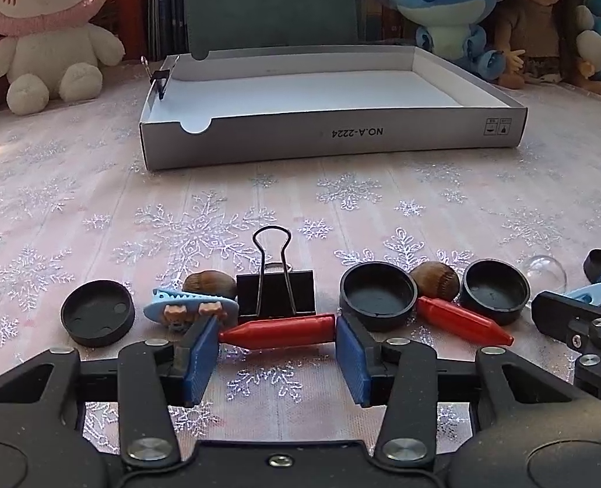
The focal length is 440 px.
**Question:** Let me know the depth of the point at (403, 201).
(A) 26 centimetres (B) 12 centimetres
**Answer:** (A) 26 centimetres

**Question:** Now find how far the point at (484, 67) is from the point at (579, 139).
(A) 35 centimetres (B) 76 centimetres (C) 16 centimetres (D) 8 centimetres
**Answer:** (C) 16 centimetres

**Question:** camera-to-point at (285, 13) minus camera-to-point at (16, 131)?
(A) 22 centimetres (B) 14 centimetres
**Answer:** (B) 14 centimetres

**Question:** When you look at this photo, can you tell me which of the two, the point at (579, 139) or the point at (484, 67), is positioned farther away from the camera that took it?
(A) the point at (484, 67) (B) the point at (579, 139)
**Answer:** (A) the point at (484, 67)

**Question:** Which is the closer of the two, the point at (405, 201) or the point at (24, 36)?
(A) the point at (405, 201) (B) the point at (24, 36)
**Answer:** (A) the point at (405, 201)

